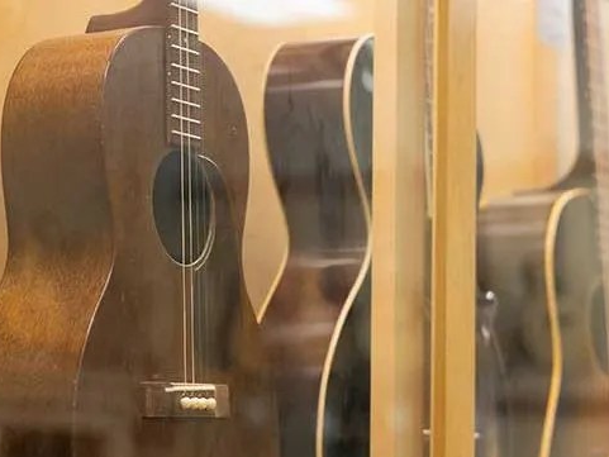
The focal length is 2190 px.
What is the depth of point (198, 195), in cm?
170.6
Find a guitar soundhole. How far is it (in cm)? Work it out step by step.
Location: (182, 208)
Endpoints: (177, 150), (188, 265)
Size in pixels = √((188 − 177)² + (265 − 150)²) = 116 px
True size ≈ 8.9 cm
Distance = focal length × true size ÷ size in pixels = 2190 × 8.9 ÷ 116 = 168.0 cm
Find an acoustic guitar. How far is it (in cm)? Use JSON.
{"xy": [337, 346], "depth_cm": 198.6}
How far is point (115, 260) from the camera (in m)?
1.59
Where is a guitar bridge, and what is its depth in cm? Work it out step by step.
Location: (184, 400)
Endpoints: (141, 399), (228, 401)
Size in pixels = √((228 − 141)² + (401 − 399)²) = 87 px
True size ≈ 6.7 cm
Distance = focal length × true size ÷ size in pixels = 2190 × 6.7 ÷ 87 = 168.7 cm
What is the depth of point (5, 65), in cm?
157.0
